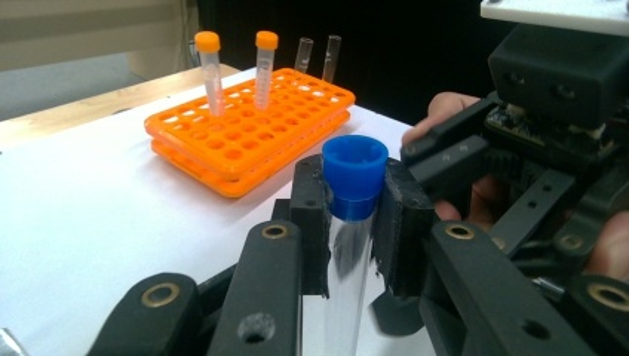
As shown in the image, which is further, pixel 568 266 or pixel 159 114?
pixel 159 114

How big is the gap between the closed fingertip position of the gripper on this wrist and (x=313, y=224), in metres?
0.036

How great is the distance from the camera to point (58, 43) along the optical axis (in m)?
1.281

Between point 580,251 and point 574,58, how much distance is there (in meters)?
0.063

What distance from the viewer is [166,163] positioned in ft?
1.127

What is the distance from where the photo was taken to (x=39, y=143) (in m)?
0.342

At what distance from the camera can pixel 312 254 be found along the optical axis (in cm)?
8.2

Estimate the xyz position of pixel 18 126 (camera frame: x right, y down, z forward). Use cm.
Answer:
(-36.1, -6.2, 39.0)

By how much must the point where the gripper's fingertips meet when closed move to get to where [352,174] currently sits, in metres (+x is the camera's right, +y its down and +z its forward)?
(0.000, -0.003, -0.025)

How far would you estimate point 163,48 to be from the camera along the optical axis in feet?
5.546

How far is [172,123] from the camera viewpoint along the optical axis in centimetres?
31.8

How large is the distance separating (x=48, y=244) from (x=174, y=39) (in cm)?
170.1

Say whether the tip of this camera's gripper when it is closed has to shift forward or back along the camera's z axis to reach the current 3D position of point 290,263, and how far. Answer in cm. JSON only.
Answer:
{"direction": "back", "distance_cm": 4.9}

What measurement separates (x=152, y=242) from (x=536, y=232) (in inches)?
10.28

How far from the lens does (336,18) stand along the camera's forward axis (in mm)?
1104

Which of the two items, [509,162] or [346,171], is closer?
[346,171]

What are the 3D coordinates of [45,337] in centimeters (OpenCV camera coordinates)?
(-16.5, 9.8, 19.6)

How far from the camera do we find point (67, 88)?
1.776m

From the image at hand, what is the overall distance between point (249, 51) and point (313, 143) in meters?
1.145

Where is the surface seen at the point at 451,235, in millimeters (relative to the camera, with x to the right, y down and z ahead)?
(31, 13, 72)

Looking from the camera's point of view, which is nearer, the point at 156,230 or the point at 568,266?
the point at 568,266

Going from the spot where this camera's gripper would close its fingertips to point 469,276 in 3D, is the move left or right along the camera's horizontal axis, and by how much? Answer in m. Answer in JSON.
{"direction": "right", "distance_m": 0.018}

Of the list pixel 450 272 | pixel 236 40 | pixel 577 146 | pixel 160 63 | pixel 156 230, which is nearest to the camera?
pixel 450 272

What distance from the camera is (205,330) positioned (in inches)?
2.41

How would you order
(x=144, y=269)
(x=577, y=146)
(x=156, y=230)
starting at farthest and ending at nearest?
(x=156, y=230), (x=144, y=269), (x=577, y=146)

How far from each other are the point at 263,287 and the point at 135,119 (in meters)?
0.421

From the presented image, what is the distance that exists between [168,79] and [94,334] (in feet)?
1.502
